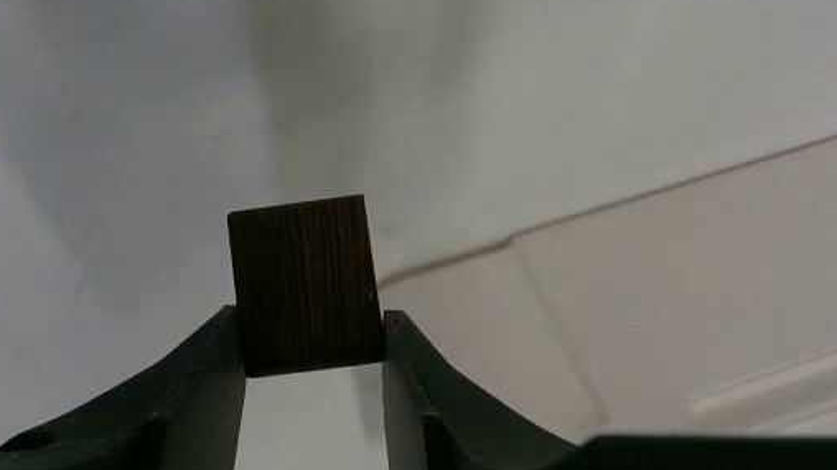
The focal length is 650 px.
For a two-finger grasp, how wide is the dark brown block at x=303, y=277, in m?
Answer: 0.029 m.
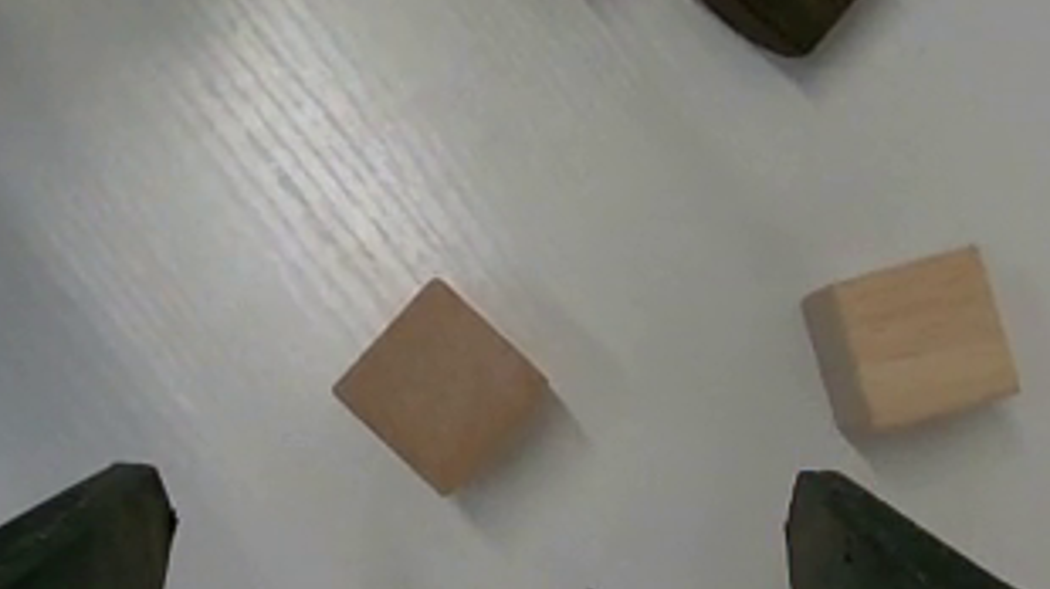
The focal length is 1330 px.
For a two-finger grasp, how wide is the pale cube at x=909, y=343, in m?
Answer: 0.036 m.
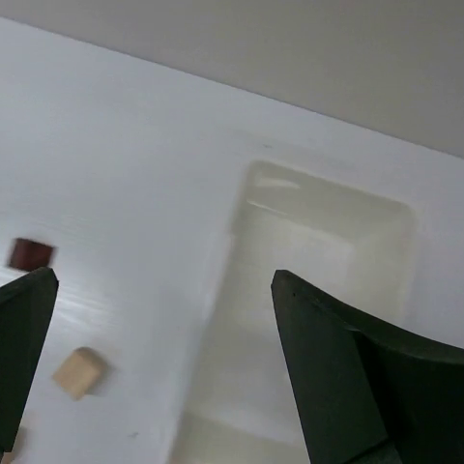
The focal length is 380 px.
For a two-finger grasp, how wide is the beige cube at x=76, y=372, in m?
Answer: 0.044 m.
